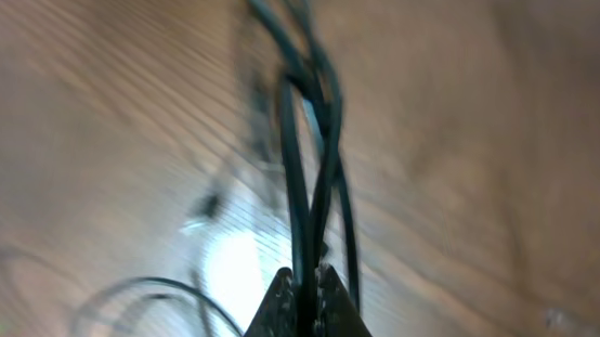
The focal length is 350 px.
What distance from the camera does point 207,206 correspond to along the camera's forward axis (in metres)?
0.31

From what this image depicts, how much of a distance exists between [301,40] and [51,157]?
0.28 m

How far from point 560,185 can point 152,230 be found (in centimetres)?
32.6

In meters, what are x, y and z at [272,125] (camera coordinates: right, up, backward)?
(-0.022, 0.034, -0.280)

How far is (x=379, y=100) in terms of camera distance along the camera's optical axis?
10.00 inches

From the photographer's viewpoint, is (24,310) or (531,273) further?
(24,310)

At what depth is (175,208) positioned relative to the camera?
1.036ft

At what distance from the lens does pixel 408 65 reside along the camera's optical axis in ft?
0.81

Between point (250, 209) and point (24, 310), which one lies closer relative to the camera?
point (250, 209)

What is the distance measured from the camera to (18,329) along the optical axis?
15.59 inches

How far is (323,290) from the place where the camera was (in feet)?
0.26

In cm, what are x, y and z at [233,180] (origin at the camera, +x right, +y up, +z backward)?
(-5.6, -1.0, -29.6)

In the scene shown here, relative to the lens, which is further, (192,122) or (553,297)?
(192,122)

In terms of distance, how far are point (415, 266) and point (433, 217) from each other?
0.129ft

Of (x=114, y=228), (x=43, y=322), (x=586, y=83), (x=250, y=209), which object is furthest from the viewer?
(x=43, y=322)

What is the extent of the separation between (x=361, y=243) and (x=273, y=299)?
20.4 centimetres

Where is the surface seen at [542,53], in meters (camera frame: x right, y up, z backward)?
(0.154, 0.073, -0.222)

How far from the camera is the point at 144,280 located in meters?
0.34

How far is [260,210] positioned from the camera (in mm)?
291

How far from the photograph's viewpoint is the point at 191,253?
0.32m

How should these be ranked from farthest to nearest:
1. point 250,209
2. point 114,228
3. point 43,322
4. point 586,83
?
point 43,322 > point 114,228 > point 250,209 > point 586,83

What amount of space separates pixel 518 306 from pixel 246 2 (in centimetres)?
29.9

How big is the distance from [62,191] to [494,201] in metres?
0.39
